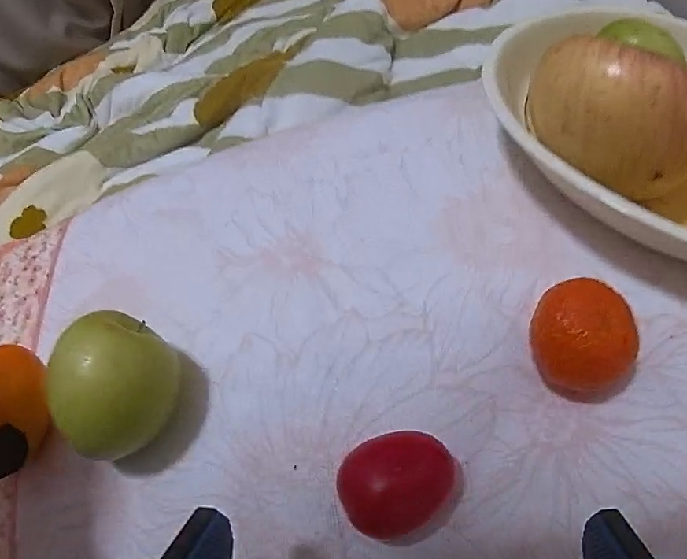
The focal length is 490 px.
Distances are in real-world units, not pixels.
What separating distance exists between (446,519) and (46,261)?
27.7 centimetres

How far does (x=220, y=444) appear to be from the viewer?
6.52 inches

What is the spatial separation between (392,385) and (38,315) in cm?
21.3

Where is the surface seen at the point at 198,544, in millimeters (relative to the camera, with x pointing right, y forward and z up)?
(-32, 87, -53)

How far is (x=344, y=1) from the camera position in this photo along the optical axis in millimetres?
674

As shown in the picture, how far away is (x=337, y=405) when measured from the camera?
16.2 centimetres

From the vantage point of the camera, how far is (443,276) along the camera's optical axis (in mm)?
182

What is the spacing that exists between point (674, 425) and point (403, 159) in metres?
0.16

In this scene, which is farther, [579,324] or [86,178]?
[86,178]

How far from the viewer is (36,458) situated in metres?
0.19

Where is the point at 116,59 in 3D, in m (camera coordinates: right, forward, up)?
(-0.483, 0.870, 0.488)

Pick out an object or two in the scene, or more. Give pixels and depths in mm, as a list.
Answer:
- cloth (324, 229): 211 mm
- bowl (678, 229): 129 mm
- red fruit (395, 485): 121 mm
- mandarin (584, 337): 126 mm
- green apple (112, 384): 144 mm

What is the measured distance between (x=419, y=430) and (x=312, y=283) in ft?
0.25

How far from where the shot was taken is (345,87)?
1.802 feet

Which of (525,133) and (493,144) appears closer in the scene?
(525,133)

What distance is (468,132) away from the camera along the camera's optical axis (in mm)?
227

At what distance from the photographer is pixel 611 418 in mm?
134
